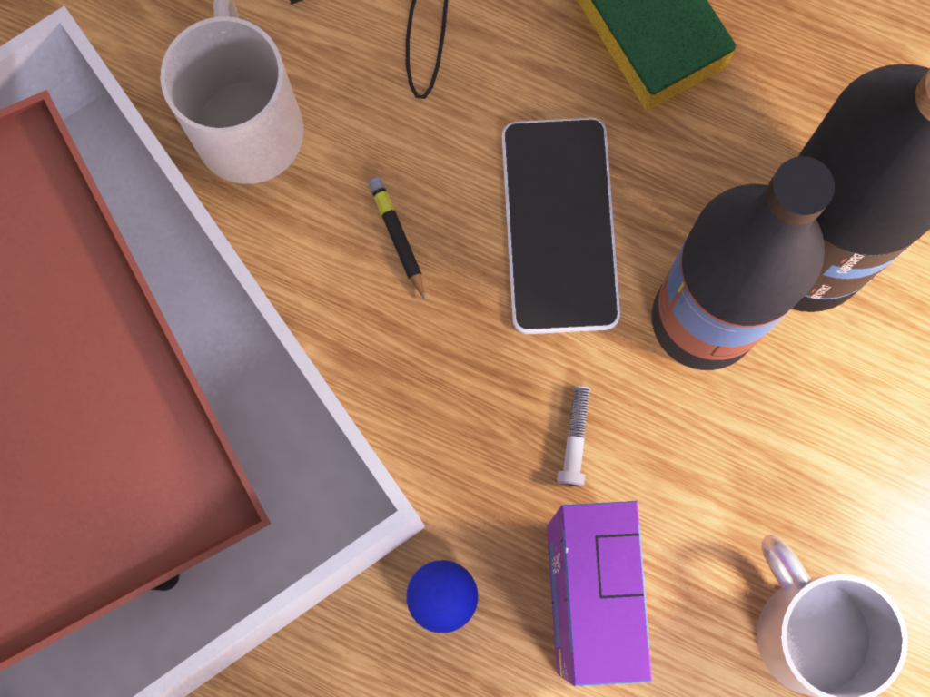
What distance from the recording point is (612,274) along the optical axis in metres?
0.97

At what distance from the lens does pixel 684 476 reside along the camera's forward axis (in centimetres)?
95.0

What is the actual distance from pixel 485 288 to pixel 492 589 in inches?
8.26

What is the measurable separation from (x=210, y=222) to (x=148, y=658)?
29.8 cm

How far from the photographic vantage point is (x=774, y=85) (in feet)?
3.29

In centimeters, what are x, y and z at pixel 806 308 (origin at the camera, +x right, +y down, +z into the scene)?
(23.7, -2.8, 96.0)

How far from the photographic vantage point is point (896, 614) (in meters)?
0.85

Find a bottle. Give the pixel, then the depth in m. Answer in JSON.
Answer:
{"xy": [744, 266], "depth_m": 0.753}

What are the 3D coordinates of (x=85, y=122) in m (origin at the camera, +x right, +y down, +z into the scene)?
(-0.274, -0.163, 1.001)

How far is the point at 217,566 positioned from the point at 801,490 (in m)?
0.40

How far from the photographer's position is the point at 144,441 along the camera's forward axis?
87.4cm

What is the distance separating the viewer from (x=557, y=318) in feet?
3.16

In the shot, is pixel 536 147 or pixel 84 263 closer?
pixel 84 263

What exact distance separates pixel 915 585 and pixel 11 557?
58.9 centimetres

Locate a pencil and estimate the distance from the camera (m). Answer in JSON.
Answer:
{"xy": [397, 233], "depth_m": 0.975}

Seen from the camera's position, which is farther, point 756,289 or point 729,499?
point 729,499

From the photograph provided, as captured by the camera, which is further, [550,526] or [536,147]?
[536,147]

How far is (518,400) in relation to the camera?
96.1 centimetres

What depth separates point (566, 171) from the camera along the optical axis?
984 mm
